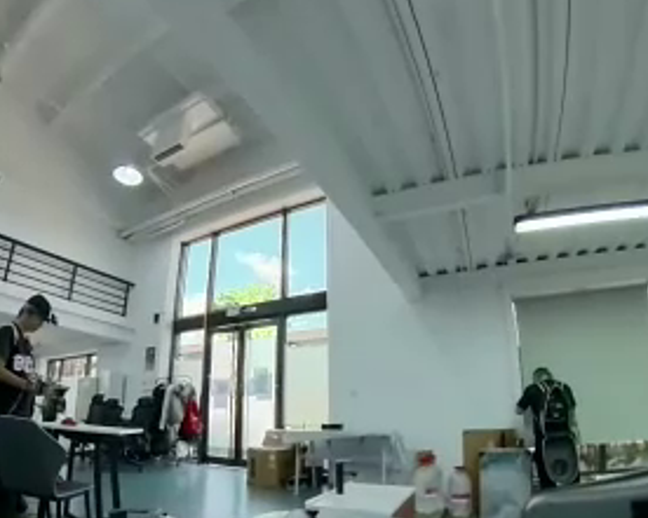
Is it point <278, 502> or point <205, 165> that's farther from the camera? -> Point <205, 165>.
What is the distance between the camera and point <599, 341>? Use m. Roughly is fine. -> 3.4 m.
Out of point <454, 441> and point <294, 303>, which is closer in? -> Point <454, 441>.
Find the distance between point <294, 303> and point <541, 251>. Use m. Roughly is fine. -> 3.3 m.
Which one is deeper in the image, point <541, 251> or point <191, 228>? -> Point <191, 228>.
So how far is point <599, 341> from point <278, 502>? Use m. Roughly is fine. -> 3.9 m.
